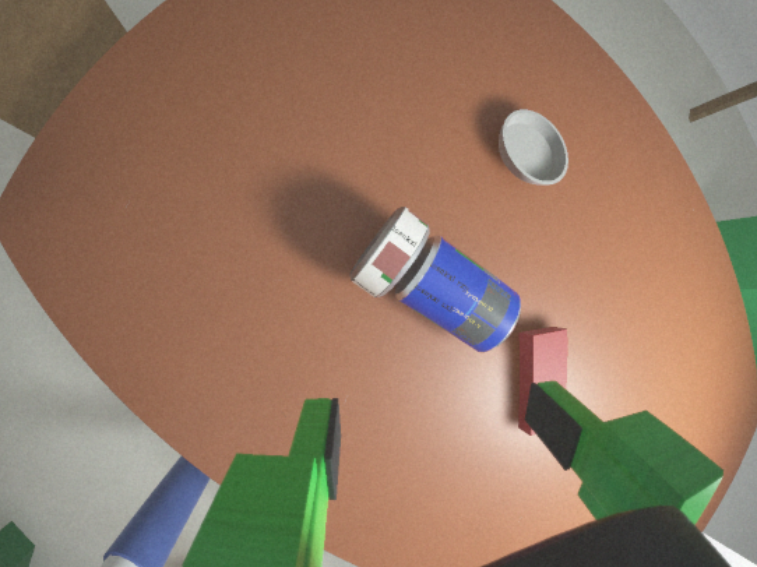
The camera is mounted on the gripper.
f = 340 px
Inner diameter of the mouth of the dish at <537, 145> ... 93 millimetres
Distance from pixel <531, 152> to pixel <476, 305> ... 237 millimetres
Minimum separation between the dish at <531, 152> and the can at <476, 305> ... 133 millimetres
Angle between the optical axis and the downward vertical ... 10 deg
